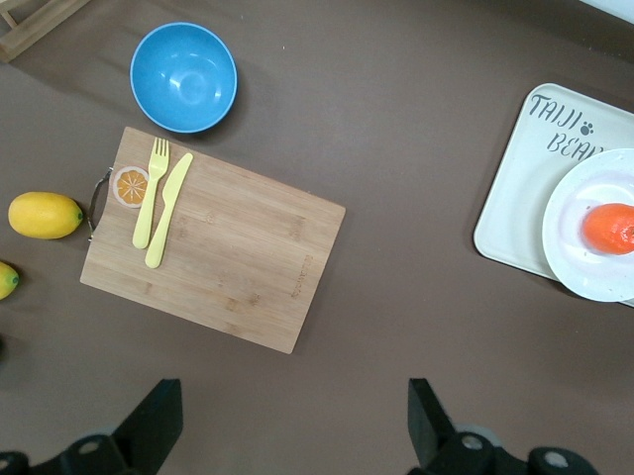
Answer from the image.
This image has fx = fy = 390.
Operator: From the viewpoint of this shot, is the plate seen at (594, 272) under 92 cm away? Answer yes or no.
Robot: yes
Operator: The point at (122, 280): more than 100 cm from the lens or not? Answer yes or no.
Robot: no
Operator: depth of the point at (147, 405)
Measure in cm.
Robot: 12.6 cm
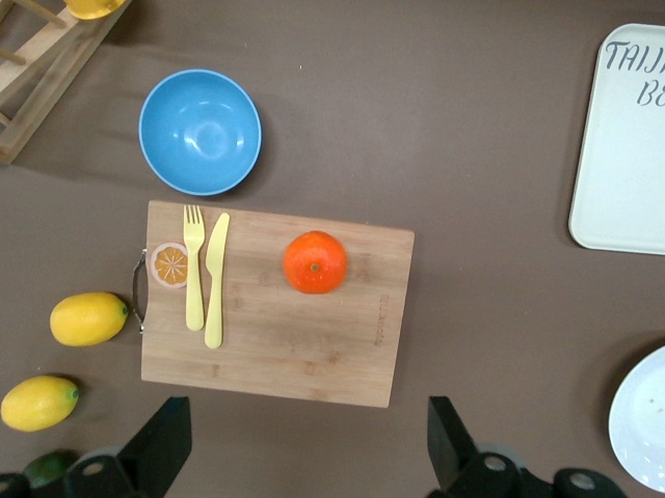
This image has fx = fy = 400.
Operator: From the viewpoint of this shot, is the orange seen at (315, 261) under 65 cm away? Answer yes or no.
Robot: yes
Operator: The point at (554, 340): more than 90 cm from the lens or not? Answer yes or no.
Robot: no
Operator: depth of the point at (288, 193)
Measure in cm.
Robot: 50.4 cm
